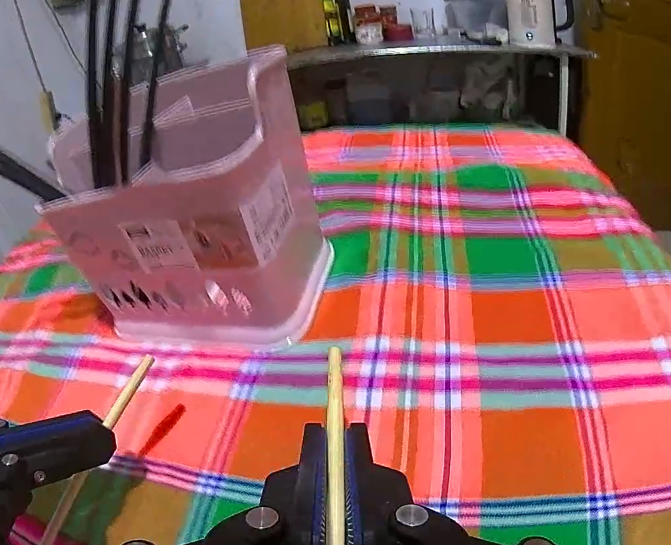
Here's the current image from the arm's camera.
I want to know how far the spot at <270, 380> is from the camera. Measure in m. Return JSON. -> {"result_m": 0.200}
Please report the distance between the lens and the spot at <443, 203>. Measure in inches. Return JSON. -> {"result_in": 12.0}
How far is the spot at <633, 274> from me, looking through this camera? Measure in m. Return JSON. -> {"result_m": 0.207}
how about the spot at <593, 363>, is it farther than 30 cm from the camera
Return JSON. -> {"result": false}
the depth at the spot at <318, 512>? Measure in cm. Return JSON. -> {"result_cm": 7.5}
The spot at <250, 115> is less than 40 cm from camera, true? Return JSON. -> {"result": true}
